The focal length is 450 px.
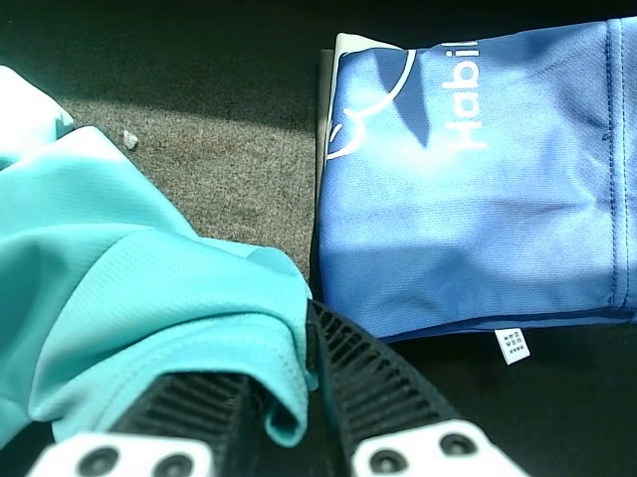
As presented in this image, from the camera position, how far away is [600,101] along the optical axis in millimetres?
220

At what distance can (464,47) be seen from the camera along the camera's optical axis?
23.8cm

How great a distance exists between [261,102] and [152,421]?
0.226 meters

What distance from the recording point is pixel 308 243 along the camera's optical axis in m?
0.265

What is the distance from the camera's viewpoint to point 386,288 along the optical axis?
0.208 m

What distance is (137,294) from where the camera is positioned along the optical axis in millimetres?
121

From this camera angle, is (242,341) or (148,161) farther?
(148,161)

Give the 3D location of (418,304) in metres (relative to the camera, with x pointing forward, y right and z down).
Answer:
(0.209, 0.048, 0.033)

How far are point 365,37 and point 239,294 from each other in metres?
0.238

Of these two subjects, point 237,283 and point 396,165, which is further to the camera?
point 396,165

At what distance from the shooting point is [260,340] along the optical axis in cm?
11.1

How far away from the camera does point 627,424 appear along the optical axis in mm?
277

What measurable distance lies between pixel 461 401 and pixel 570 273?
0.097 metres

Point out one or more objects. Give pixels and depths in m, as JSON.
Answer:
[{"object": "teal shirt", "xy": [130, 289], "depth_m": 0.122}, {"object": "blue shirt", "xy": [478, 200], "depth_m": 0.219}]

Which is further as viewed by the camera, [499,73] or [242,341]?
[499,73]

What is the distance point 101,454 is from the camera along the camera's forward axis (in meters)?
0.073

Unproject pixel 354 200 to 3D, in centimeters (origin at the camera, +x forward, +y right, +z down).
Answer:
(22.1, 2.0, -1.6)

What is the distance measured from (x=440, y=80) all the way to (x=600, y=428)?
22.9cm
